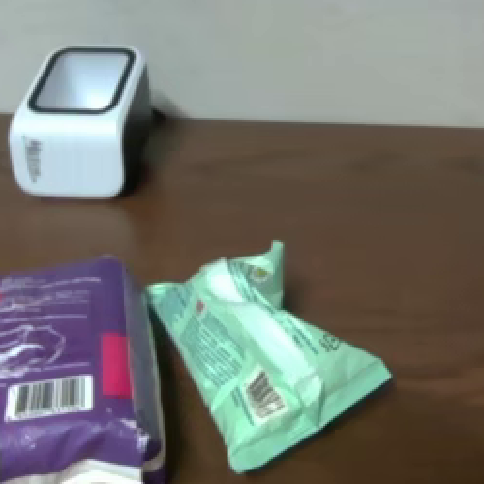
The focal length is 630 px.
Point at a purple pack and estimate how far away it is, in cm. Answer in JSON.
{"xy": [30, 339], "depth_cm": 26.7}
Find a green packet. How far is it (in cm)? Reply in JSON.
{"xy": [279, 374], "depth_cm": 28.6}
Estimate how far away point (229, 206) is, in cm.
47.8
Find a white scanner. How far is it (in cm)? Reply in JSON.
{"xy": [82, 121], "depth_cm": 46.1}
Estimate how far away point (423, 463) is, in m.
0.281
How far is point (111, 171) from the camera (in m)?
0.470
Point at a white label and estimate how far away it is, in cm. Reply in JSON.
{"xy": [60, 395], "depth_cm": 24.4}
